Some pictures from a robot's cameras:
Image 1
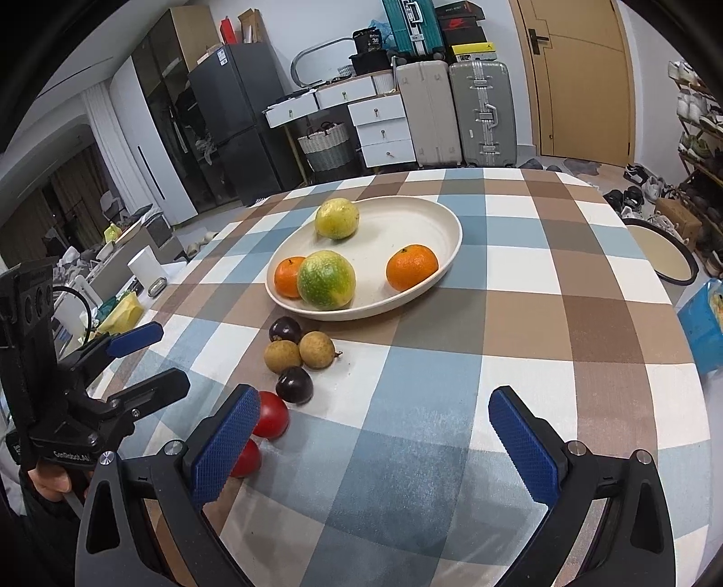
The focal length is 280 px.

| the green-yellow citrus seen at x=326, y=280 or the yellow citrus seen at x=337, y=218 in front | the green-yellow citrus |
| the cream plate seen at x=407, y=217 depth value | 340 mm |
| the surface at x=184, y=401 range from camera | 223 mm |
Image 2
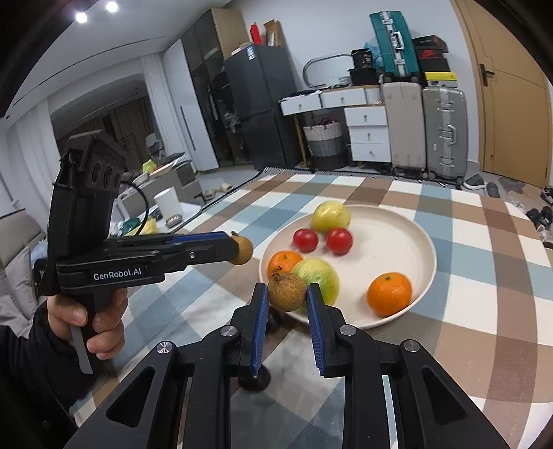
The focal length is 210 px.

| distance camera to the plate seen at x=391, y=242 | 263 mm |
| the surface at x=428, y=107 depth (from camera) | 1117 mm |
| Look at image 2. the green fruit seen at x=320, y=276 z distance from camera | 186 mm |
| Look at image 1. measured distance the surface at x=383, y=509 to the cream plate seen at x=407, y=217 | 313 mm |
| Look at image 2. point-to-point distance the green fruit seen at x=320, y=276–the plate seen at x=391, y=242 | 139 mm |
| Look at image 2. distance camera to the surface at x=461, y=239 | 232 mm |
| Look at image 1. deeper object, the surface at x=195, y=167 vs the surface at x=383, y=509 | the surface at x=195, y=167 |
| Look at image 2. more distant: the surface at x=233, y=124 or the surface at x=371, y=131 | the surface at x=233, y=124 |
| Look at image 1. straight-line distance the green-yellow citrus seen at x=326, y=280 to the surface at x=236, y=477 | 170 mm |
